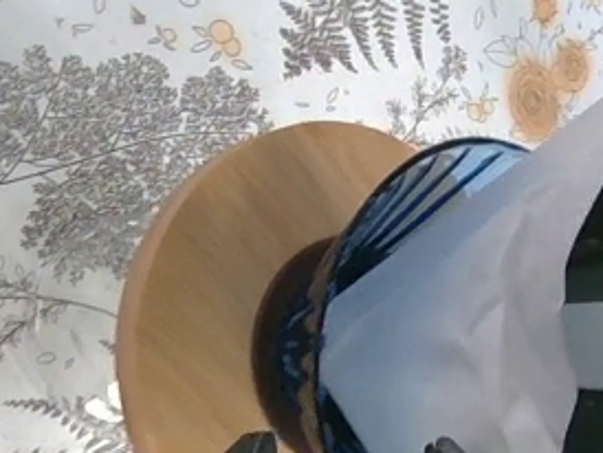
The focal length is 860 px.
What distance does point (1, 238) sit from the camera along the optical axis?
0.319 m

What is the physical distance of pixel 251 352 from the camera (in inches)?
8.13

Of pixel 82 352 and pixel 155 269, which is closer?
pixel 155 269

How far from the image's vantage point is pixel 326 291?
164mm

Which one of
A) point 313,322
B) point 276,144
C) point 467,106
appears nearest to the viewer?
point 313,322

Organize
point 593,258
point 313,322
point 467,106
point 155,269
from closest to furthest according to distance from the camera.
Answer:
point 593,258
point 313,322
point 155,269
point 467,106

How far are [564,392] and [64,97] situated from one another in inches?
9.68

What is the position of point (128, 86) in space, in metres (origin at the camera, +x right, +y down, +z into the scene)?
(-0.067, -0.054, 0.353)

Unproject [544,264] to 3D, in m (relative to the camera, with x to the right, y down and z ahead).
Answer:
(0.043, 0.007, 0.150)

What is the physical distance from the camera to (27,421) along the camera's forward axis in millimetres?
318

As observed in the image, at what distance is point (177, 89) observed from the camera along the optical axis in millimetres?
364

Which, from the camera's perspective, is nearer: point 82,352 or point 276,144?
point 276,144

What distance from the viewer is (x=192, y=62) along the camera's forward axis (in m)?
0.369

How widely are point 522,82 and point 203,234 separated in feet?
1.065

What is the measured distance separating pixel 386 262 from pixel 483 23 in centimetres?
33.1

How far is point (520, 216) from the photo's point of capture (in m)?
0.152

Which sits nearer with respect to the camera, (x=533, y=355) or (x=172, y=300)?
(x=533, y=355)

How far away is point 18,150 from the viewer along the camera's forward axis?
0.326m

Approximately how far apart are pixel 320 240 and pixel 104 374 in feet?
0.495

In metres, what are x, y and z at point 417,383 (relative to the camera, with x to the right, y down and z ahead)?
(0.021, 0.029, 0.153)

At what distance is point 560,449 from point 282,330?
0.072 meters

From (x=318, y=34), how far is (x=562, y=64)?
17.2 cm

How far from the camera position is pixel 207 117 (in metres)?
0.371
